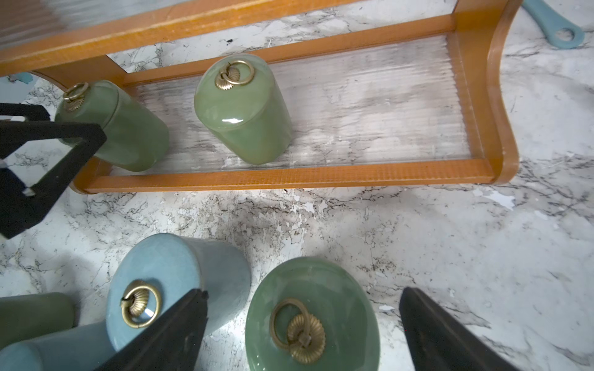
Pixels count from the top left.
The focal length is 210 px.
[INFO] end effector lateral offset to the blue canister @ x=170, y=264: Left by 0.088 m.
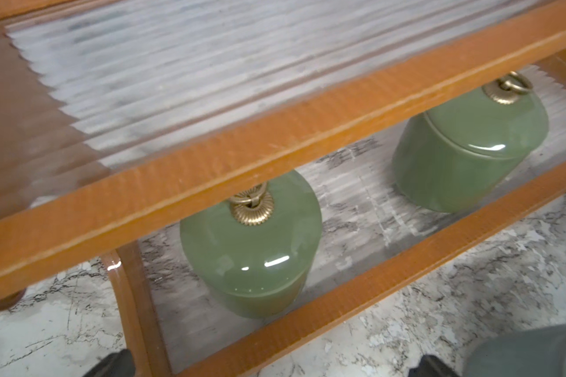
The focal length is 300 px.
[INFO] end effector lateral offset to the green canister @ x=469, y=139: Right by 0.122 m.
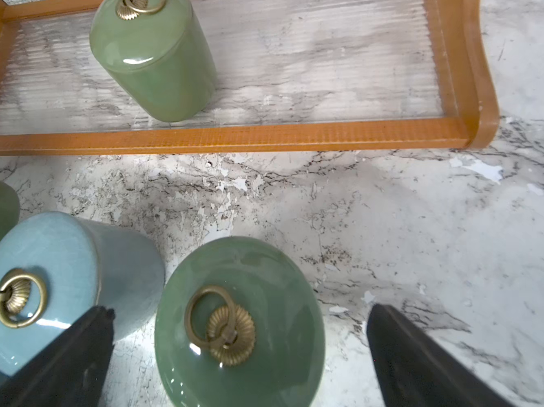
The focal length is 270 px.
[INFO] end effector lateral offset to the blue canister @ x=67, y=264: Left by 0.087 m.
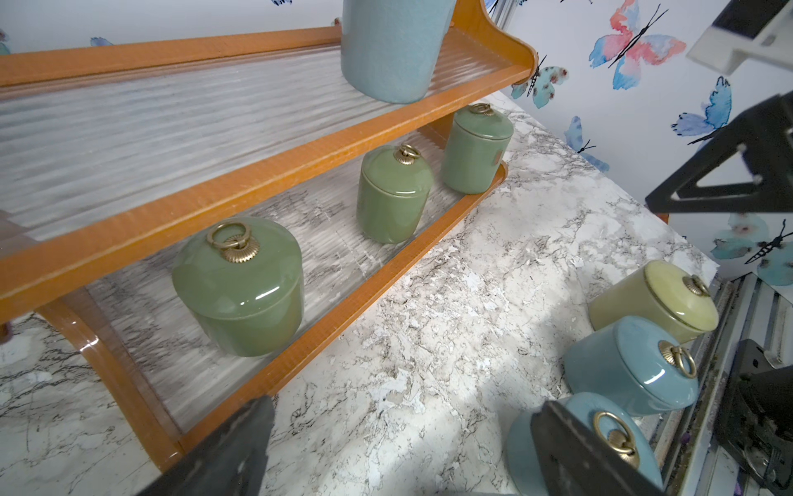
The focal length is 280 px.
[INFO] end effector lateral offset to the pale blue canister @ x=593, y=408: Right by 0.135 m.
